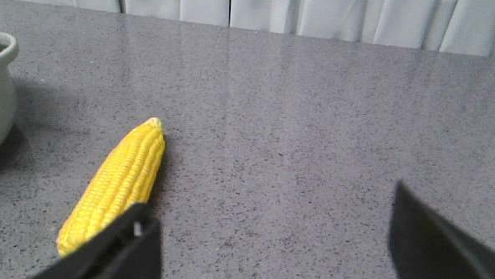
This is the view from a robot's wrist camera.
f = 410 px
Relative to the gripper, how far over to the left or right is the corn (mm)? -> 120 millimetres to the left
Going 300 millimetres along the direction the fingers point: short of the corn still? Reply YES or NO. -> NO
